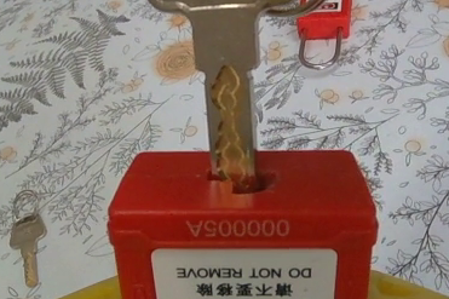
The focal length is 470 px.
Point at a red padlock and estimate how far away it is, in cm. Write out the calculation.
Pixel: (246, 286)
Opposite edges: (120, 282), (367, 282)
Apparent span = 367 - 120 = 247 px
Physical span: about 3.6 cm
Distance from the camera = focal length * physical span / apparent span = 470 * 3.6 / 247 = 6.9 cm
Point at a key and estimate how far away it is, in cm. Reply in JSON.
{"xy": [224, 1], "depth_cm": 6.5}
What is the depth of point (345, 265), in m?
0.067
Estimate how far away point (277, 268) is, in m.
0.067
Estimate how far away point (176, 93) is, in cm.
36.4
